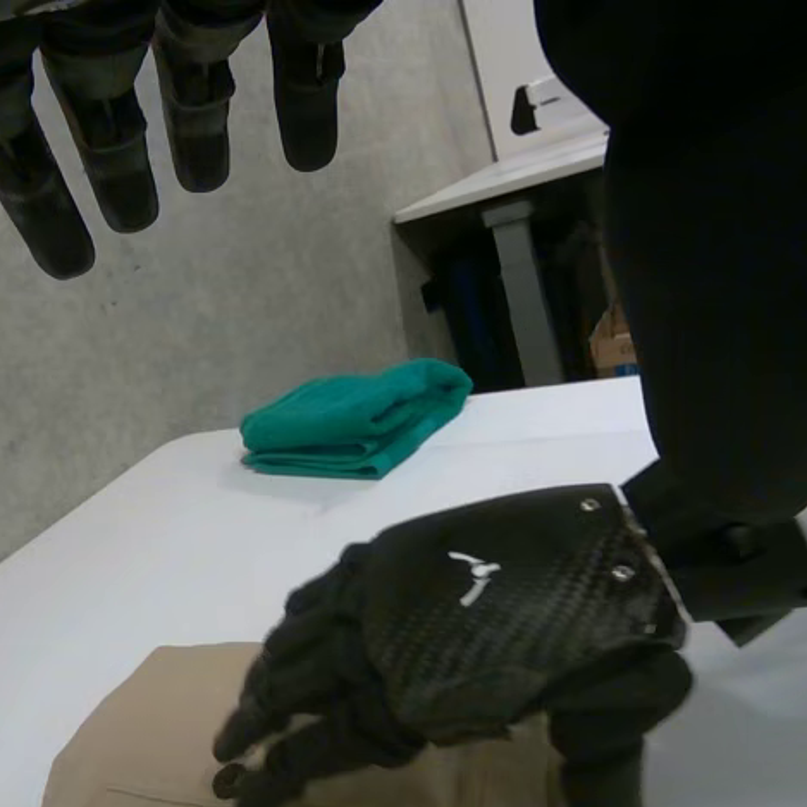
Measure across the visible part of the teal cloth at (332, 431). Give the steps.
Actual span: about 23.5 cm
Endpoints: (247, 448), (461, 406)
Span in pixels = sqrt((461 - 247)^2 + (448 - 406)^2) = 218 px
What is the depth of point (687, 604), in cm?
20.6
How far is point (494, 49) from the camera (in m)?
2.32
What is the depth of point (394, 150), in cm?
181.1
